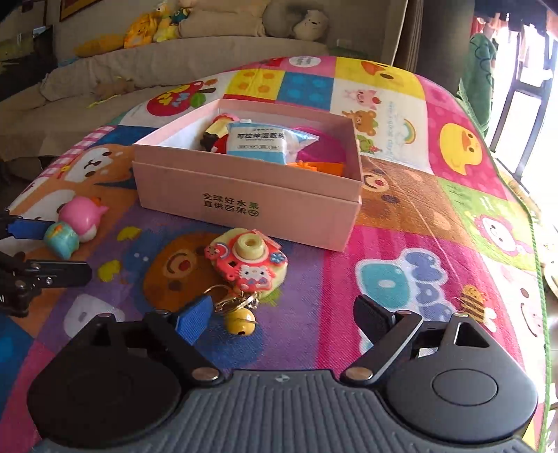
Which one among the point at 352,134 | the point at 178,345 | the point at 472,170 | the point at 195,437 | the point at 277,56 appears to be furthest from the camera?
the point at 277,56

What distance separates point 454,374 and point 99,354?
0.312 feet

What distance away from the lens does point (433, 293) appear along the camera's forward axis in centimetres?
19.0

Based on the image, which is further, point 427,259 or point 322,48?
point 322,48

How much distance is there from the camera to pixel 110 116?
745mm

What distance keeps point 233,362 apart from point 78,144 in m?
0.47

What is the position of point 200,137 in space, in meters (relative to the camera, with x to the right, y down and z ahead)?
(-0.108, -0.130, 0.313)

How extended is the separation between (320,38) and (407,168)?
103.5 centimetres

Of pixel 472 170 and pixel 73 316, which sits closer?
pixel 73 316

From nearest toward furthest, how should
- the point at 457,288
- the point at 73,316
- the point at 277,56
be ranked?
the point at 73,316
the point at 457,288
the point at 277,56

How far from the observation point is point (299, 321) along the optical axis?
0.17 meters

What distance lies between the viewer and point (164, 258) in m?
0.19

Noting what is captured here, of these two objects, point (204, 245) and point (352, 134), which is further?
point (352, 134)

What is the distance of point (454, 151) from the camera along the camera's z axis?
0.42 m

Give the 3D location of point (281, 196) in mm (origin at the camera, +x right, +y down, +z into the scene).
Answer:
(-1, -29, 193)

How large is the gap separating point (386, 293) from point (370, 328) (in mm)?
94

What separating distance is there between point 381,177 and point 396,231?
0.12 m

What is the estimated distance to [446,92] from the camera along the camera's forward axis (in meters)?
0.46

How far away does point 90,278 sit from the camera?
14.6cm

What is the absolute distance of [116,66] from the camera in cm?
108.6

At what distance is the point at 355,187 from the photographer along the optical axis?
0.18 m

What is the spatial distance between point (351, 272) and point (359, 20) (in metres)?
1.35

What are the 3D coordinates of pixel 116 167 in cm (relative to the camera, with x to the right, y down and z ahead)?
(-22.9, -9.5, 29.7)
